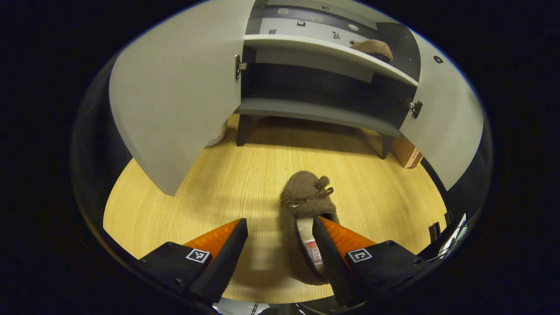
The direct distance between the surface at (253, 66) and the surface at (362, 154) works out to 0.493 m.
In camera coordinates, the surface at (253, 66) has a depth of 0.372 m.
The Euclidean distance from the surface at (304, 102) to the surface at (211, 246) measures 0.362 m.
